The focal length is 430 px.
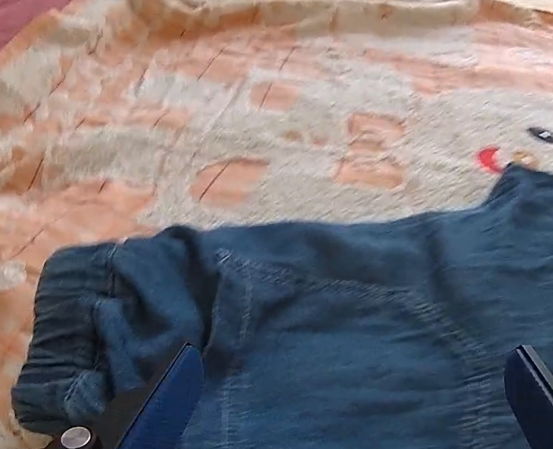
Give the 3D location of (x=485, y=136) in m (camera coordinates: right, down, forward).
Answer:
(0.172, -0.076, 0.324)

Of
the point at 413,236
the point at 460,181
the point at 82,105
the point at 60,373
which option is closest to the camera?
the point at 60,373

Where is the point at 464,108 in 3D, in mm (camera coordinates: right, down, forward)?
(169, -109, 359)

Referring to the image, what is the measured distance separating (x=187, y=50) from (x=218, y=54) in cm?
4.1

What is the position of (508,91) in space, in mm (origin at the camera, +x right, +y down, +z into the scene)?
(234, -141, 383)

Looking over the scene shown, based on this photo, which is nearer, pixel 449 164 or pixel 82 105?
pixel 449 164

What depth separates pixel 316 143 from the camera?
1.055 ft

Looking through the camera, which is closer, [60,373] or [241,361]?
[60,373]

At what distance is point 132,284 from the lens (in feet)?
0.49

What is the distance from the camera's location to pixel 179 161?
12.25 inches

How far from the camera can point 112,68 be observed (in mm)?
443

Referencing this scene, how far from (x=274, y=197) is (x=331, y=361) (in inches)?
5.24

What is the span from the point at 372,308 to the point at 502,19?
0.60 metres

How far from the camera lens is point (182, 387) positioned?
0.329 ft

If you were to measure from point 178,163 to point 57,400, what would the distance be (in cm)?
21.7

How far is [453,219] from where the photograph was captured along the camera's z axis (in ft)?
0.75

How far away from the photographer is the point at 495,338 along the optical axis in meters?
0.17

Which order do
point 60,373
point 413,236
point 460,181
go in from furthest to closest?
point 460,181
point 413,236
point 60,373

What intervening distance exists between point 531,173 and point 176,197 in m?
0.24

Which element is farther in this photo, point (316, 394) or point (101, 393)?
point (316, 394)

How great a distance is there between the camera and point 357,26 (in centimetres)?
50.2

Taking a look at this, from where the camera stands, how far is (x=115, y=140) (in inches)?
13.05

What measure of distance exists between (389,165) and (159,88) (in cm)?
24.3
